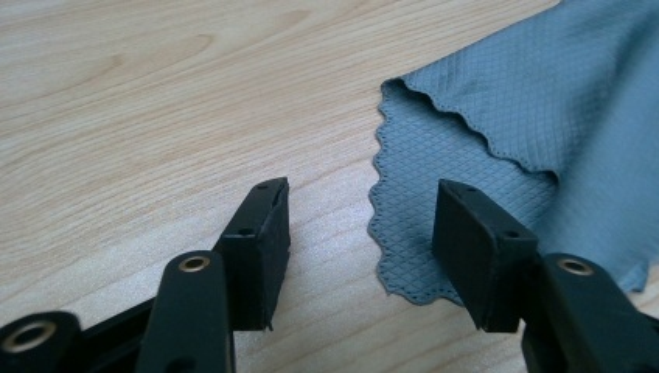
Q: Report the depth value at the spot at pixel column 314, row 36. (Unit: millimetres) Answer in JSON.
A: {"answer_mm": 165}
Q: Report the depth value at the spot at pixel column 182, row 272. (Unit: millimetres) Answer in JSON.
A: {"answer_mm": 63}
Q: Report the depth value at the spot at pixel column 176, row 201. (Unit: millimetres) Answer in JSON.
A: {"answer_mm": 117}
Q: Report the depth value at the spot at pixel column 468, row 58. (Unit: millimetres) Answer in JSON.
A: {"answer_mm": 152}
